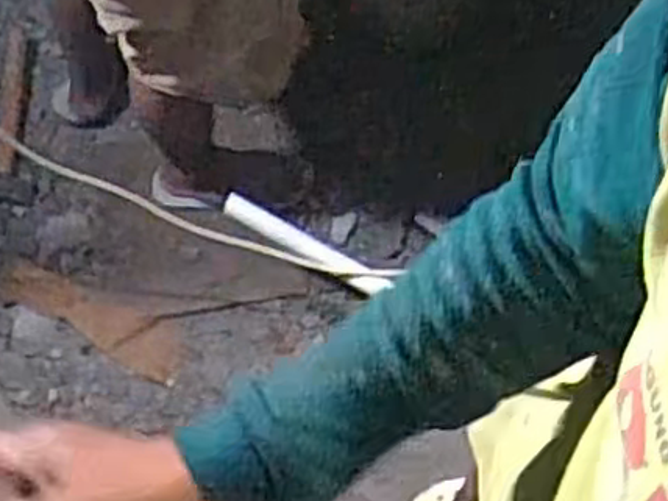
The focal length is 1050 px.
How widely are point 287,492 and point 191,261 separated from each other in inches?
43.29

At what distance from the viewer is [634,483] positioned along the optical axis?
0.34 metres

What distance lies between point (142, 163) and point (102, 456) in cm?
123.3

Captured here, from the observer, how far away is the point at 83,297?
162.8 cm

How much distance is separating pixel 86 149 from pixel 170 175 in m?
0.14

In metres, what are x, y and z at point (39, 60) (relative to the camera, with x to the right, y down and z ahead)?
(-0.476, -0.308, 1.734)

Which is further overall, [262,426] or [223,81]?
[223,81]

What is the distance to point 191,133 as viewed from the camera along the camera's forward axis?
5.550 feet

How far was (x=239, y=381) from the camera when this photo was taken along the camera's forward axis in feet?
5.14

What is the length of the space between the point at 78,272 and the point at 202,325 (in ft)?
0.75

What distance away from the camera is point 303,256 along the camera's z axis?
146.0 centimetres

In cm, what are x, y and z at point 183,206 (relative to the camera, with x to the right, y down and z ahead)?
(-23.0, -6.7, 162.5)

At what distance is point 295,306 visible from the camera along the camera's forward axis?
1578 millimetres

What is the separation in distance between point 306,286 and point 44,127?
0.49 meters

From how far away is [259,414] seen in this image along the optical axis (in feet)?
1.61

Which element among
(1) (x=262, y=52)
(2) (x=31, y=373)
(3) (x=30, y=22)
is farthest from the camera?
(3) (x=30, y=22)

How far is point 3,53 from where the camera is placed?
1.82 meters

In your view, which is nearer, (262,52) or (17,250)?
(262,52)

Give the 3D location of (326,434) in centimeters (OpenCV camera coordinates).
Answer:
(-0.3, 8.6, 49.3)

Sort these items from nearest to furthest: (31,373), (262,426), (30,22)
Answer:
(262,426) < (31,373) < (30,22)

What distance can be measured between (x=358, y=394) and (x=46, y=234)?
1.28m

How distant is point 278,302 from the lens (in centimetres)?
158.2
